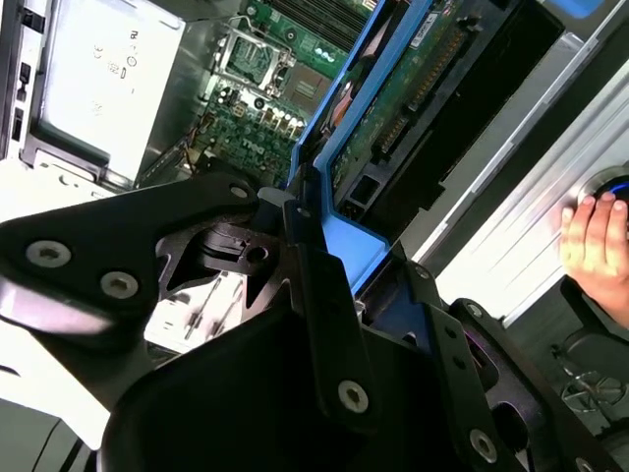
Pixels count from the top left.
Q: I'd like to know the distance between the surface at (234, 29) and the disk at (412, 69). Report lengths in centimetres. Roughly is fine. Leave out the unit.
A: 29
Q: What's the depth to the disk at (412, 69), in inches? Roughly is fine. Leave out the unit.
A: 5
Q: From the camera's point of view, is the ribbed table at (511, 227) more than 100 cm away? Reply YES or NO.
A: NO
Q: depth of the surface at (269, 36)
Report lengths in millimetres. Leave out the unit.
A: 374
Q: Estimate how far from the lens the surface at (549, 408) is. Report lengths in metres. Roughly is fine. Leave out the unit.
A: 0.09
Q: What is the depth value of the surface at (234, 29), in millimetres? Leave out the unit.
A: 359
